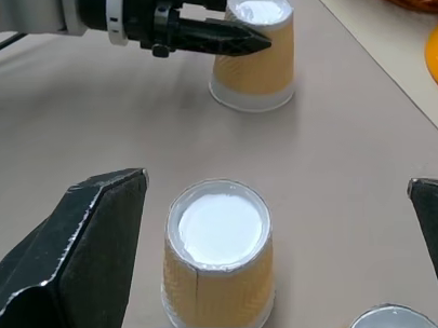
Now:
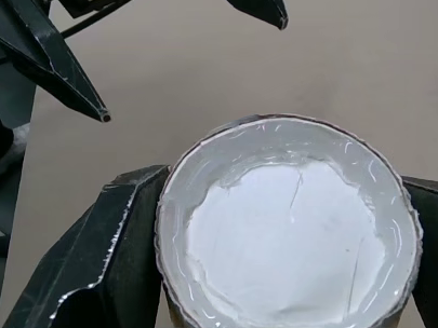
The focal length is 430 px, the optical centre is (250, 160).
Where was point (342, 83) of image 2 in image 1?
hidden
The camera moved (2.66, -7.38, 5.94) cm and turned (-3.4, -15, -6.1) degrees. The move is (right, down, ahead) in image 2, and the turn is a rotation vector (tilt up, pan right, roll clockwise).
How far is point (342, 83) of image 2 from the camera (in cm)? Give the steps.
Match in image 1: hidden, so can't triangulate
Estimated depth ≈ 35.0 cm
